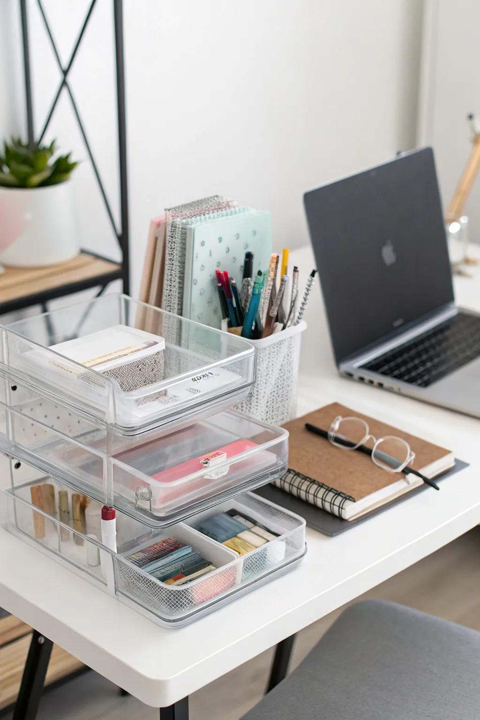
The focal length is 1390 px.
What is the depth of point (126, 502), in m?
1.215
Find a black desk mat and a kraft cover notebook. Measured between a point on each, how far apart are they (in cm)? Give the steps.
Black desk mat: pixel (333, 520), depth ≈ 133.2 cm
Kraft cover notebook: pixel (351, 468), depth ≈ 139.4 cm
Difference across the image ≈ 5.0 cm
Depth difference = 139.4 − 133.2 = 6.2 cm
Straight-line distance = √(difference across the image² + depth difference²) = √(5.0² + 6.2²) = 8.0 cm
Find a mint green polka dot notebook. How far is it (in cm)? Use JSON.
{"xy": [221, 255], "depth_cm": 142.5}
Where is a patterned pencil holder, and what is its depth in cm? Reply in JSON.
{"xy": [275, 377], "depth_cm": 145.2}
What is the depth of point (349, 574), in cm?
126.0
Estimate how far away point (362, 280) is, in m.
1.705
